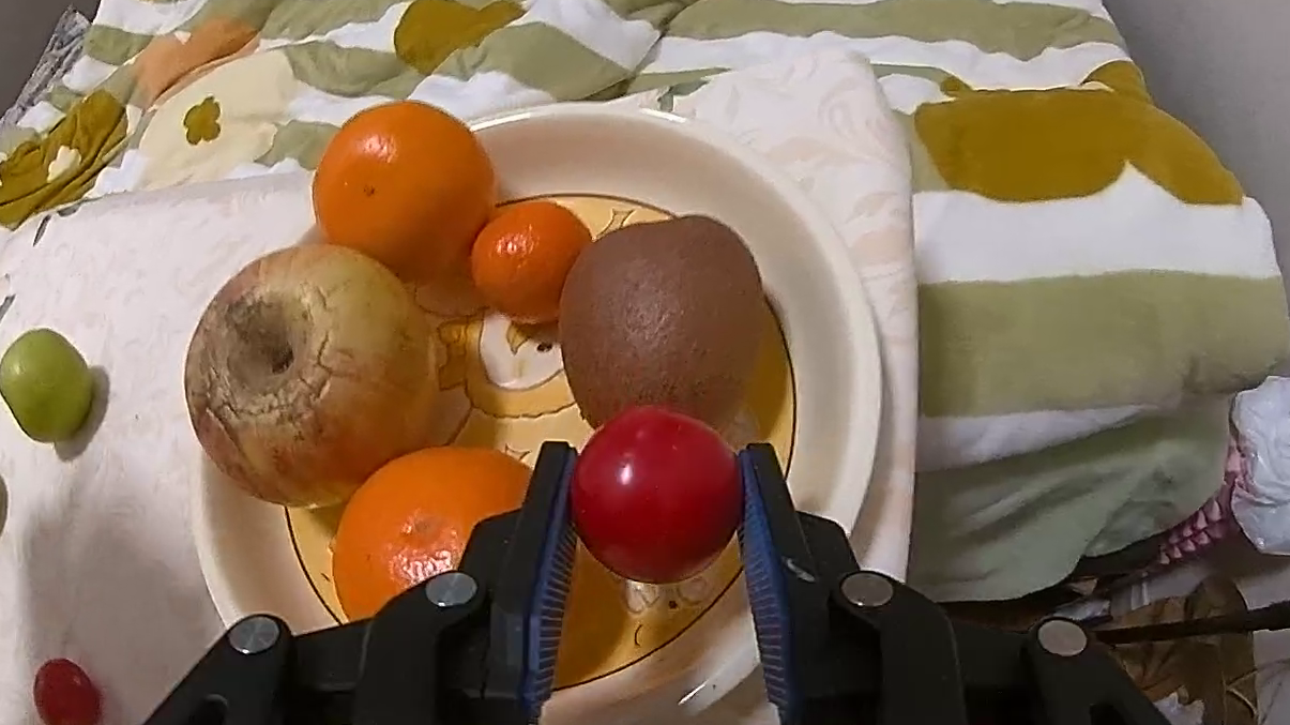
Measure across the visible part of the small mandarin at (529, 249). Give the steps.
Real size: about 3.6 cm
Endpoints: (503, 315), (549, 200)
Apparent size = sqrt((549 - 503)^2 + (315 - 200)^2) = 124 px
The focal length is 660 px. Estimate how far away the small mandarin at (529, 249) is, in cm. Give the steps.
Depth = focal length * real size / apparent size = 660 * 3.6 / 124 = 19.2 cm
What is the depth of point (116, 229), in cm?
31.0
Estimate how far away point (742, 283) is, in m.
0.154
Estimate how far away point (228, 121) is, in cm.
66.9
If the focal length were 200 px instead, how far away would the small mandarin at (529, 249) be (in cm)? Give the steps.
Depth = focal length * real size / apparent size = 200 * 3.6 / 124 = 5.8 cm
